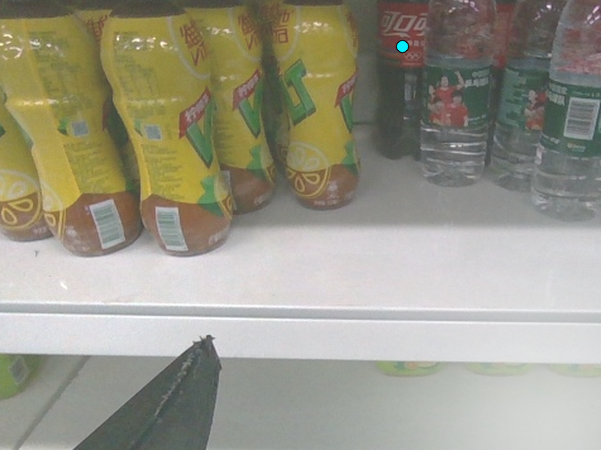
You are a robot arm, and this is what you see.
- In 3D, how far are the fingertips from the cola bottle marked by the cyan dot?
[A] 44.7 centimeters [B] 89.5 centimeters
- [A]
